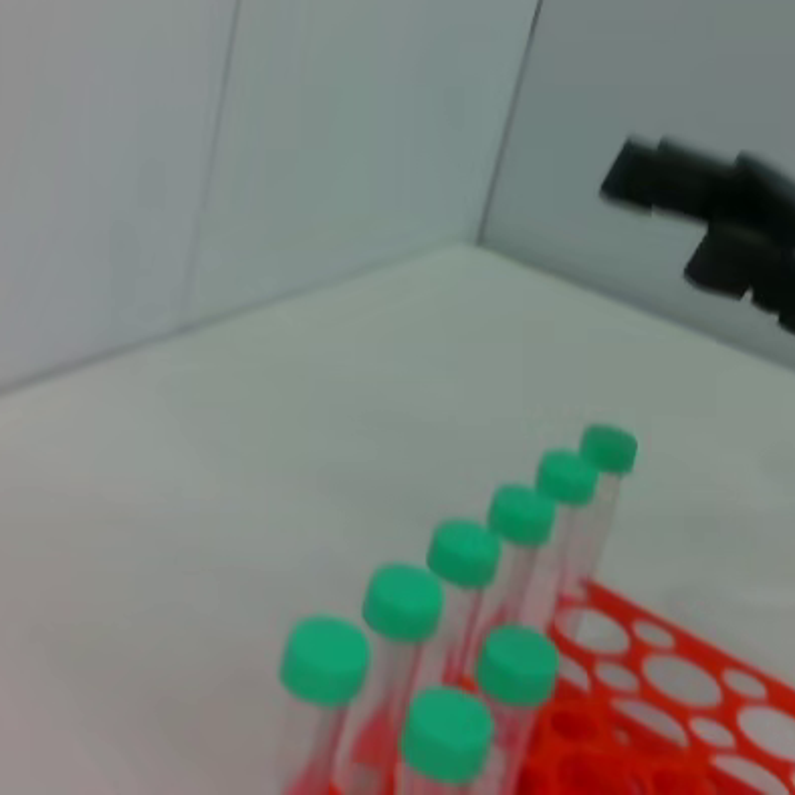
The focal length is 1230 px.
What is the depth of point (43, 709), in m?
0.419
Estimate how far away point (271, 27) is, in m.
0.698
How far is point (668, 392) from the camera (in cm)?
83.6
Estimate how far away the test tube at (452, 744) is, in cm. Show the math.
Actual size ~ 1.9 cm
Edge pixels: (404, 738), (488, 749)
Apparent size = sqrt((488 - 404)**2 + (749 - 738)**2) = 85 px
Depth = focal length * actual size / apparent size = 1230 * 1.9 / 85 = 27.5 cm
